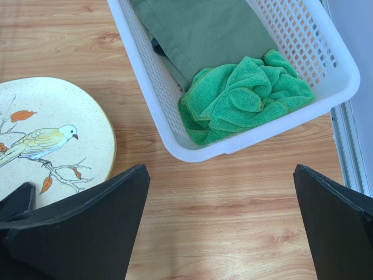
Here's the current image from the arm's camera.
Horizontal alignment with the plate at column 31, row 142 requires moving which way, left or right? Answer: left
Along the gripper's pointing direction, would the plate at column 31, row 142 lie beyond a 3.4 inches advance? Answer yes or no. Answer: yes
